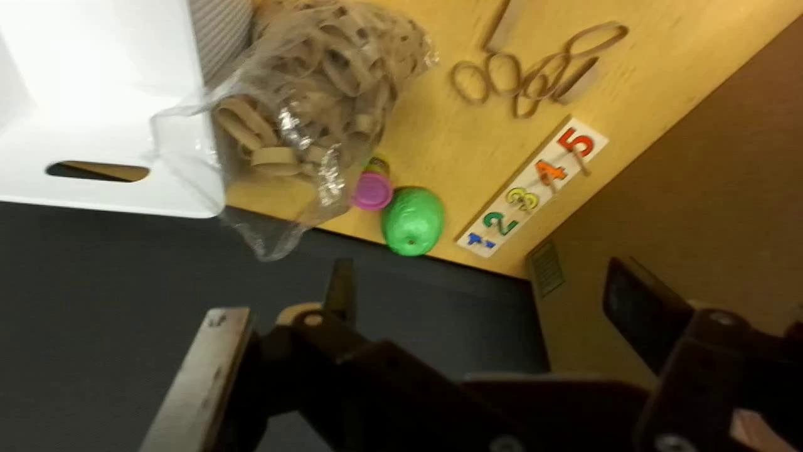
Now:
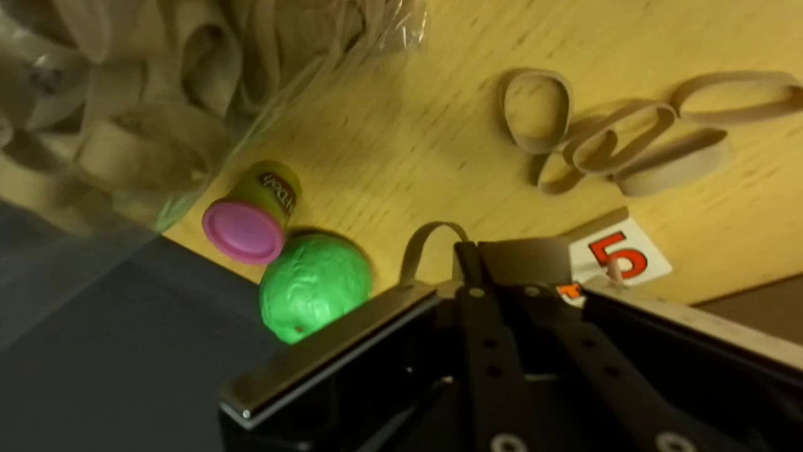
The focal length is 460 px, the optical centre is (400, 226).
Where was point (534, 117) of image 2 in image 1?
[505, 79]
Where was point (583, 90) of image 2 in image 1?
[524, 58]
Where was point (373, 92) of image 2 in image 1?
[418, 95]
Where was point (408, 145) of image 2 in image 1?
[443, 118]
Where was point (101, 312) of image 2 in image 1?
[286, 281]
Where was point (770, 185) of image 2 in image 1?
[636, 76]
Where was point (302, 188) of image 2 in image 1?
[390, 164]
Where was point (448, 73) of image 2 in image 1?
[454, 73]
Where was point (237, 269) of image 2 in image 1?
[358, 234]
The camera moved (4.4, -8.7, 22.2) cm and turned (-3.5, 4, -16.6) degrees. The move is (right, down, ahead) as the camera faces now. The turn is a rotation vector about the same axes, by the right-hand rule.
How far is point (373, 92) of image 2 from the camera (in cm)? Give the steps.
Same point in image 1: (418, 95)
Lens distortion: small
With the camera's turn undone = (418, 95) rotated by (3.5, -4, 16.6) degrees = (428, 71)
Shift in x = 428 - 373 = 55 px
Pixels from centre = 428 - 400 = 28 px
Depth = (focal length × move right - pixels from centre × move ahead) / shift = (460 × 4.4 - 28 × 22.2) / 55 = (2024 - 621.6) / 55 = 1402.4 / 55 = 25.5 cm
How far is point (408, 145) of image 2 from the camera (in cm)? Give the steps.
Same point in image 1: (443, 118)
Lens distortion: small
With the camera's turn undone = (443, 118) rotated by (3.5, -4, 16.6) degrees = (445, 101)
Shift in y = 101 - 145 = -44 px
Pixels from centre = 101 - 226 = -125 px
Depth = (focal length × move down - pixels from centre × move ahead) / shift = (460 × (-8.7) - (-125) × 22.2) / (-44) = (-4002 - (-2775)) / (-44) = -1227 / (-44) = 27.9 cm
